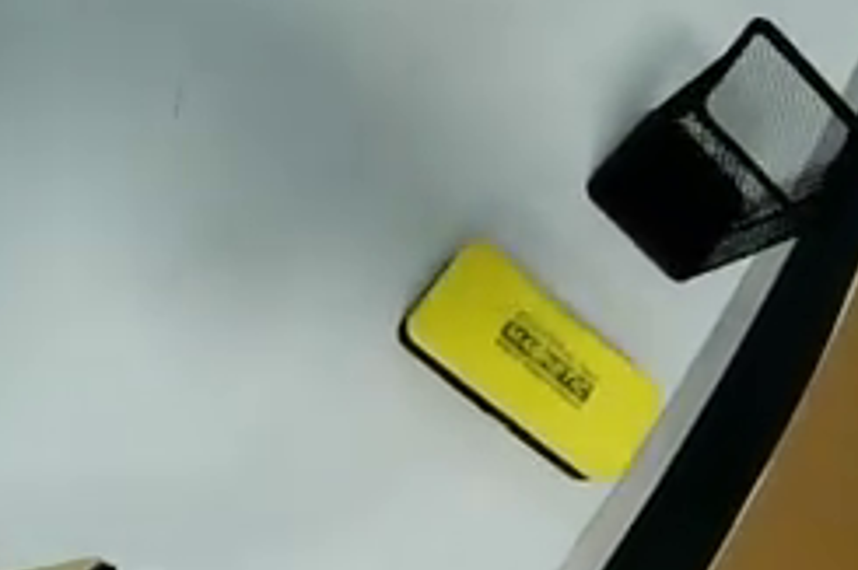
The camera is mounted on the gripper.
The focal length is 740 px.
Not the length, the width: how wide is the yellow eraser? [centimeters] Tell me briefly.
Looks like 5.2 centimeters.
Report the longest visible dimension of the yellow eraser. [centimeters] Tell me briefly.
11.0 centimeters, roughly.
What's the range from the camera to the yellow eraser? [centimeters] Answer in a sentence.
That's 29.6 centimeters.
